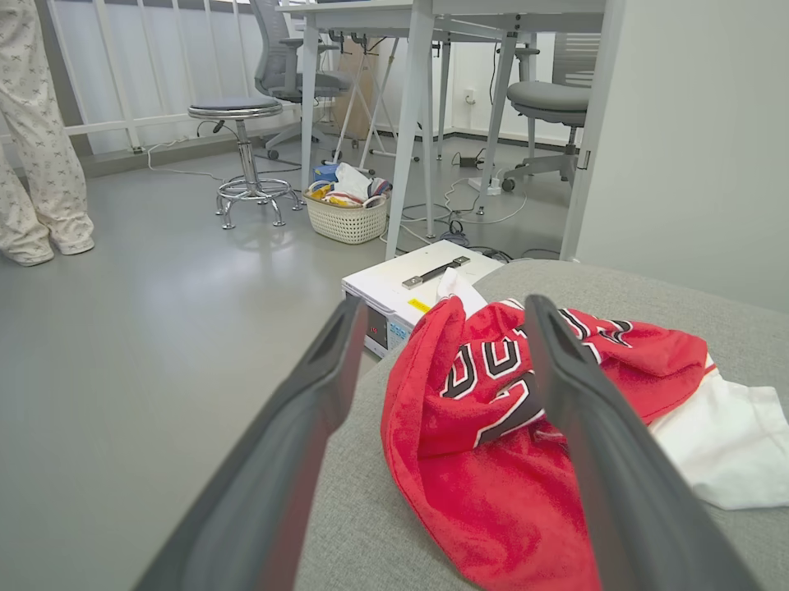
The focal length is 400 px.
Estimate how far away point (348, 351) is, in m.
0.086
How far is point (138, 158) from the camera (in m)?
2.272
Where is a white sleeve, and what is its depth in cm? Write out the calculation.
Pixel: (742, 456)
Edges: (697, 390), (781, 506)
Size in the image = √((781 − 697)² + (506 − 390)²) = 143 px
Actual size ≈ 8.8 cm
Distance = focal length × actual size ÷ size in the image = 400 × 8.8 ÷ 143 = 24.6 cm
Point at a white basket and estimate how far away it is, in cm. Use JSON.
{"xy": [351, 224], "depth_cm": 136.7}
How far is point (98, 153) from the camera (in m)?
2.191
